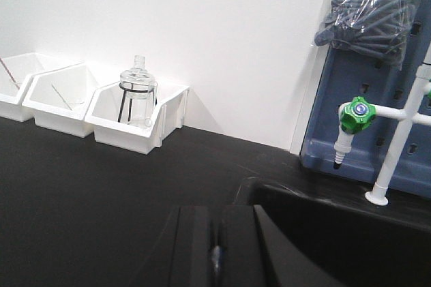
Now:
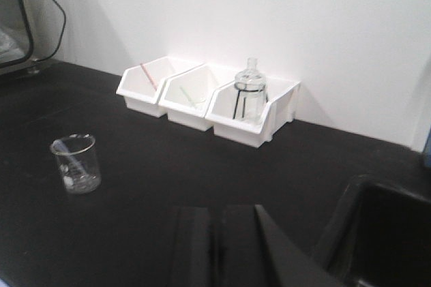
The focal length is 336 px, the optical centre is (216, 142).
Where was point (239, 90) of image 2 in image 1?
[125, 90]
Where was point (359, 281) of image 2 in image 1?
hidden
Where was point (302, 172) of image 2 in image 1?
[194, 177]
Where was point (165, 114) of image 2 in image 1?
[31, 118]
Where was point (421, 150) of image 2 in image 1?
[298, 154]
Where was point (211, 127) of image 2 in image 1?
[92, 133]
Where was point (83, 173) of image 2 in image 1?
out of view
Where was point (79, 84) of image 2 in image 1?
out of view
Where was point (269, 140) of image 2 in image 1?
[159, 145]
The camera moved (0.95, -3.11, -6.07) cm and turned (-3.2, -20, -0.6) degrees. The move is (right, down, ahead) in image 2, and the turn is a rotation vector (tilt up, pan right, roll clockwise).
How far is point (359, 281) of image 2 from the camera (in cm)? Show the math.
Same point in image 1: hidden, so can't triangulate
Depth ≈ 71.9 cm
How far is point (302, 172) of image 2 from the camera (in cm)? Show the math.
Same point in image 1: (194, 177)
Lens distortion: small
Without the rotation = (194, 177) rotated by (3.2, 20, 0.6) degrees = (314, 159)
Disparity in y = 159 − 172 = -13 px
Pixels from centre = 159 − 142 = 17 px
Depth = (focal length × move down − pixels from centre × move ahead) / disparity = (336 × (-3.11) − 17 × (-6.07)) / (-13) = (-1044.96 − (-103.19)) / (-13) = -941.77 / (-13) = 72.4 cm
